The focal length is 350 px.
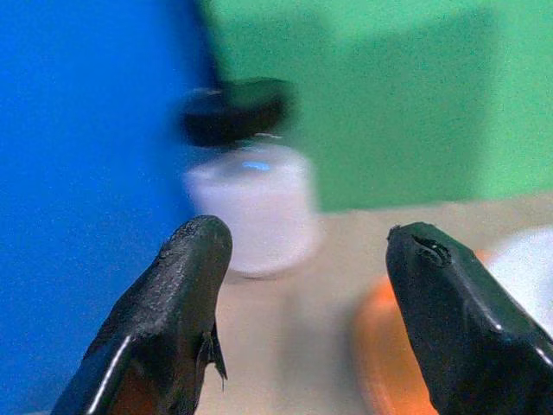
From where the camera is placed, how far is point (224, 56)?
0.32 meters

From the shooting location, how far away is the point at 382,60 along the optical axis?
30.5cm

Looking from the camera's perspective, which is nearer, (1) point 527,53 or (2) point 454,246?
(2) point 454,246

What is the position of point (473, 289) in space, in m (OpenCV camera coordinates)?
(0.037, 0.016, 0.066)

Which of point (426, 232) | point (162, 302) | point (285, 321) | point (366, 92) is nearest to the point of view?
point (162, 302)

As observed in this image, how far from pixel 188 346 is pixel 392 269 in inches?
2.25

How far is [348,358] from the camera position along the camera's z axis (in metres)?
0.24

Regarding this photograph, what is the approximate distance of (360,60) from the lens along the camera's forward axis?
30.6cm

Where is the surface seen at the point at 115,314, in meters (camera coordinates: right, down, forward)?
(-0.029, 0.019, 0.063)

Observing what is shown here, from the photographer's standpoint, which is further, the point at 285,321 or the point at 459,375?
the point at 285,321

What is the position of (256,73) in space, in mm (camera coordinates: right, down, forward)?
(-21, -121, 321)

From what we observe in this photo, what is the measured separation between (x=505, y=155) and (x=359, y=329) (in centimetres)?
23.5

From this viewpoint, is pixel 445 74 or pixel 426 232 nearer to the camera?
pixel 426 232

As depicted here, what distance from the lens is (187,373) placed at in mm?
68

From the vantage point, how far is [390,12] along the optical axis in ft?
0.93

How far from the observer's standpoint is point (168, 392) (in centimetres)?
6.4

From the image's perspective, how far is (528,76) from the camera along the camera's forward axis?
30.1 cm

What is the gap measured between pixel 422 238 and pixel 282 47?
269 mm

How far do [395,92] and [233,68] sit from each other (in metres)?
0.15

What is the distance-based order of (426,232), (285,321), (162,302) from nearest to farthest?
(162,302) → (426,232) → (285,321)

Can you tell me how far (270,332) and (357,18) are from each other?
26.1cm

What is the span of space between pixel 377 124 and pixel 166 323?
12.35 inches

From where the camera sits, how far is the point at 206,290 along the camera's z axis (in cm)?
7.7
